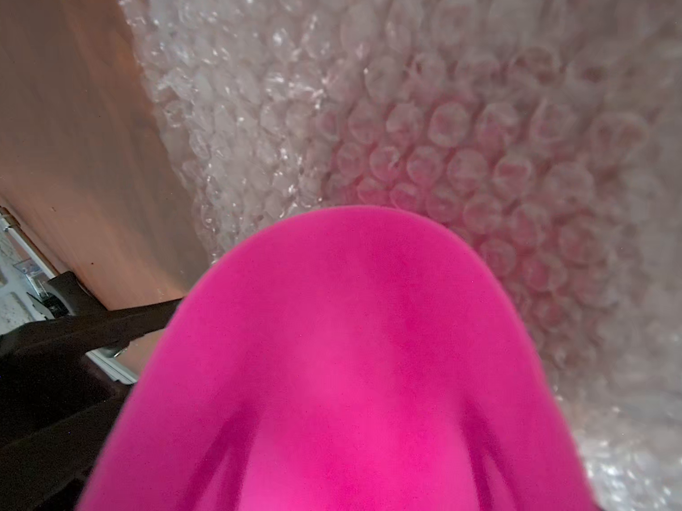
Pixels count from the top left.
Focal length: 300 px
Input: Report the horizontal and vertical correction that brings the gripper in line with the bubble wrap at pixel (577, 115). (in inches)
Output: 1.6 right and 3.2 up
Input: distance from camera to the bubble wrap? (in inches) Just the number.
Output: 2.3
